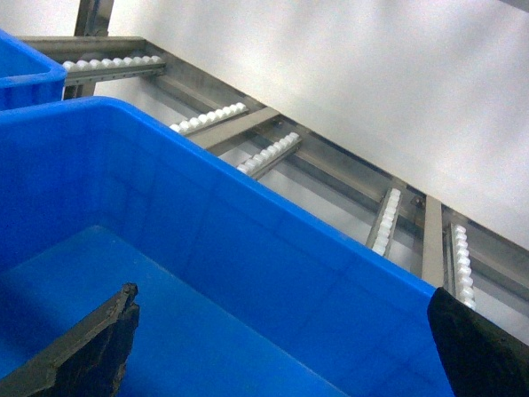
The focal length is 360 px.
fingertips to the blue box seen at (228, 231) along approach axis - 208 mm
the blue box seen at (228, 231) lateral offset from jaws - 34 mm left
